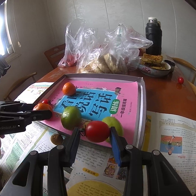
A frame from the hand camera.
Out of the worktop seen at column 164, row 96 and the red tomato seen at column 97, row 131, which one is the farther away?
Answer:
worktop
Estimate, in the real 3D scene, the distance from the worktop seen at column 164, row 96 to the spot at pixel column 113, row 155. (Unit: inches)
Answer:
9.4
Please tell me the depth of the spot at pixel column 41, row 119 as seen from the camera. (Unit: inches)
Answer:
5.5
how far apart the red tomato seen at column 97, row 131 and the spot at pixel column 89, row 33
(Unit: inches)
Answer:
18.4
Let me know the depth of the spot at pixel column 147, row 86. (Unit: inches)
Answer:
11.6
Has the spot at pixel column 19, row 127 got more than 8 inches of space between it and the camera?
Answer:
nope
